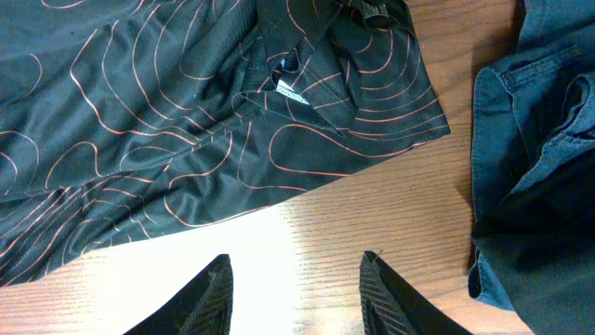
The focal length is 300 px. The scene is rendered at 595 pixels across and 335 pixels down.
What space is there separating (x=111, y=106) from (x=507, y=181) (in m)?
0.32

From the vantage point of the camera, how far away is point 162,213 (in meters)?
0.24

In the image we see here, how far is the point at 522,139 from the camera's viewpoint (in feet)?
0.77

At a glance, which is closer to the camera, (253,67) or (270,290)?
(253,67)

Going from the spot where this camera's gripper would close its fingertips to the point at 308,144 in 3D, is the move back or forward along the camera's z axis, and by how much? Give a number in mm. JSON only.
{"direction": "forward", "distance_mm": 145}

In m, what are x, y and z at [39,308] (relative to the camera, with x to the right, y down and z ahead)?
(-0.220, 0.123, 0.258)

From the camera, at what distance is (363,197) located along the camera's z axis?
25.5cm

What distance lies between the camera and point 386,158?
24.8 centimetres

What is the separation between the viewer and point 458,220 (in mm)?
268

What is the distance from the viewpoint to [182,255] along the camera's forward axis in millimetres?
256

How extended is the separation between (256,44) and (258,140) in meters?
0.07

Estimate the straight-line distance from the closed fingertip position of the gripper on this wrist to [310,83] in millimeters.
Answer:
151

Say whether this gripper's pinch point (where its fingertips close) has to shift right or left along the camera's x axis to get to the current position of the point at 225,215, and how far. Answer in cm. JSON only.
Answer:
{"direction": "left", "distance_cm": 5.7}

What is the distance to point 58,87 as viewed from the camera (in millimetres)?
214

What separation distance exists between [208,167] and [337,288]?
0.16 metres

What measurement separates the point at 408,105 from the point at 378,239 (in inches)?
4.63

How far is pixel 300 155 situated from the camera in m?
0.24

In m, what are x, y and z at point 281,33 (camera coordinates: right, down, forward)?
(-0.009, -0.085, 0.194)

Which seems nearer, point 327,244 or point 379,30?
point 379,30

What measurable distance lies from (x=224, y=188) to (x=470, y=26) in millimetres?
228

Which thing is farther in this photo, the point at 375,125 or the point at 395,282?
the point at 375,125

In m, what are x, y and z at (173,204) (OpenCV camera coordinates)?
(-0.098, 0.031, 0.244)

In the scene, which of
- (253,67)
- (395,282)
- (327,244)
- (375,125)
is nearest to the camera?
(395,282)

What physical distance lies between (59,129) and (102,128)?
0.03 metres

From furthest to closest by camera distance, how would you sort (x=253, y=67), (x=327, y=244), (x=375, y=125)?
(x=327, y=244) → (x=375, y=125) → (x=253, y=67)

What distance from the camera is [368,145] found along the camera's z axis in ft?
0.80

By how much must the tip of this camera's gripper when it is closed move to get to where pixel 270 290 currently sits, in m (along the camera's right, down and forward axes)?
(-0.022, 0.077, 0.176)
